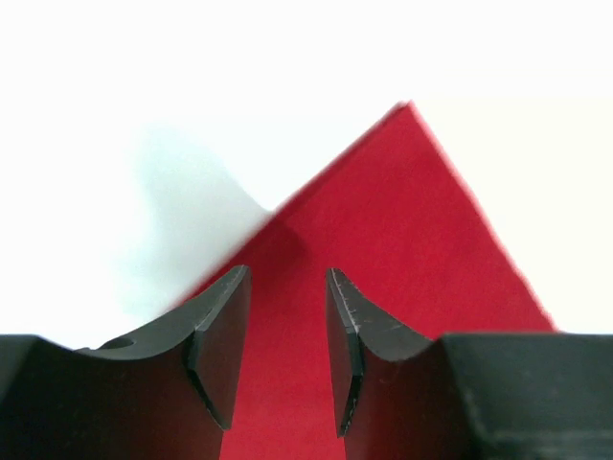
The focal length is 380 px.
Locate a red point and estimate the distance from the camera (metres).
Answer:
(401, 240), 0.183 metres

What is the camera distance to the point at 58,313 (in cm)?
17.0

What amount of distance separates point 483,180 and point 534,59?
2.09 inches

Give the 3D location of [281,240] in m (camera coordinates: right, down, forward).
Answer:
(-0.008, 0.003, 0.172)

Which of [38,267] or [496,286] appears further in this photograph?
[496,286]

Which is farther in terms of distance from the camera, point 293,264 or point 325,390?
point 325,390

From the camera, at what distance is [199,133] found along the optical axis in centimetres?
14.6

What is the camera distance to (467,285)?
0.661ft

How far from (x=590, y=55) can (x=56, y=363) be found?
8.28 inches

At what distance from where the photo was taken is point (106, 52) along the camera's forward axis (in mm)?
130

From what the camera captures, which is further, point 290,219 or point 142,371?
point 290,219

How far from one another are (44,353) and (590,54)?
0.691 ft

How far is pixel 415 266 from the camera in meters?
0.191

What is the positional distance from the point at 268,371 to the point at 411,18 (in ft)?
0.574

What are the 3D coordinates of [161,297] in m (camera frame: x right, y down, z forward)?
(-0.064, 0.030, 0.175)

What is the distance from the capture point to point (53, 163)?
0.143 metres

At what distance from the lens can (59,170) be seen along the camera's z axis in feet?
0.472

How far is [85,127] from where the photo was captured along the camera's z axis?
13.9 centimetres
